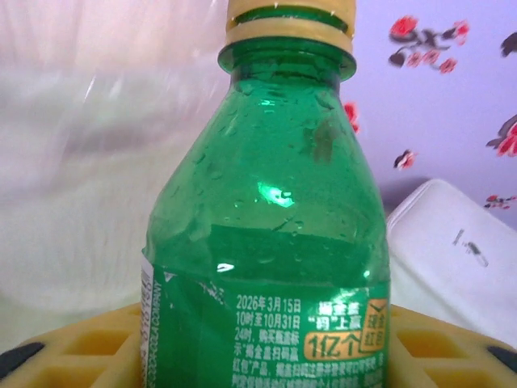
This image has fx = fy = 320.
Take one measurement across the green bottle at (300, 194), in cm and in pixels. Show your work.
True span ≈ 5.0 cm
Endpoints: (160, 194), (378, 194)
Span in pixels = 378 − 160 = 218 px
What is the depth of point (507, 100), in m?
0.500
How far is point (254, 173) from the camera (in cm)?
6.4
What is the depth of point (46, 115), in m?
0.379
